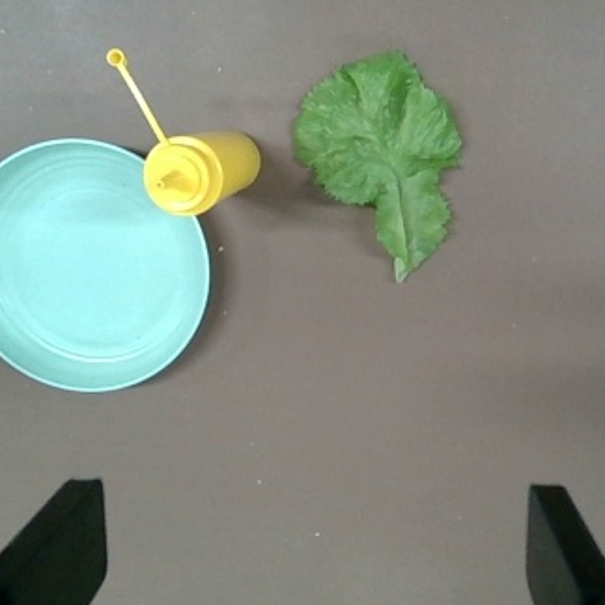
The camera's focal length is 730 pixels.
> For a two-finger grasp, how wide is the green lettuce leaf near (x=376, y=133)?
roughly 142 millimetres
